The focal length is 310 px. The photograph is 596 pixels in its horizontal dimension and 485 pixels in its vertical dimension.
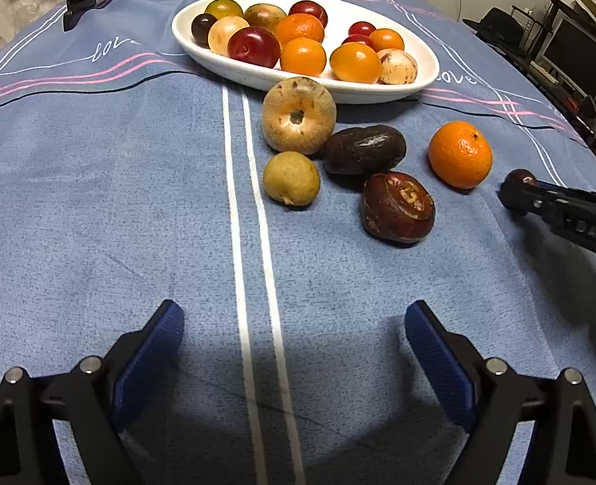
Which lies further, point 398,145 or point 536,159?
point 536,159

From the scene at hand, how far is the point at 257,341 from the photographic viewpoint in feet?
0.386

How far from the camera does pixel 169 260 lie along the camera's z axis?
0.129m

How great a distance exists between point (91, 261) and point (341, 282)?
0.387ft

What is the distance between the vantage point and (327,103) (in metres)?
0.154

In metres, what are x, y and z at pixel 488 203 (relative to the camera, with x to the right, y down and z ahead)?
(0.135, -0.025, 0.184)

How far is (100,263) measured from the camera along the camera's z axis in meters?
0.120

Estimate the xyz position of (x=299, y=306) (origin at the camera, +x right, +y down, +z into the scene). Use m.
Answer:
(0.001, 0.027, 0.129)

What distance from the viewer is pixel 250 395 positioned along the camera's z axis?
0.105 metres

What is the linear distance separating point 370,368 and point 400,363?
1.5 centimetres

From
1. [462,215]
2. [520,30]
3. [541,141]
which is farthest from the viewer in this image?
[520,30]

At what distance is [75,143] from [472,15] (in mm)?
1610

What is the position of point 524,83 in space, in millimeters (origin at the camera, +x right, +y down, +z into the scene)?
(387, -257, 356)

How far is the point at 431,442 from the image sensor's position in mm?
101

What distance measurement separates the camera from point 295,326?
0.407 ft

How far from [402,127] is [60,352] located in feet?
0.840

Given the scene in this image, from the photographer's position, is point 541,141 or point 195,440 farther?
point 541,141

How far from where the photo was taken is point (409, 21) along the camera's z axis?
375 mm

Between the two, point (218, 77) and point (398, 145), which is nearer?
point (398, 145)

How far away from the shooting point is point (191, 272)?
0.420 ft

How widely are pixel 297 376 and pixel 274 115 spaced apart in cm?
13.2

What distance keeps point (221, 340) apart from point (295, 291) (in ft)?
0.125

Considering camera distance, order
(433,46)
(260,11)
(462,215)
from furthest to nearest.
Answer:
(433,46), (260,11), (462,215)
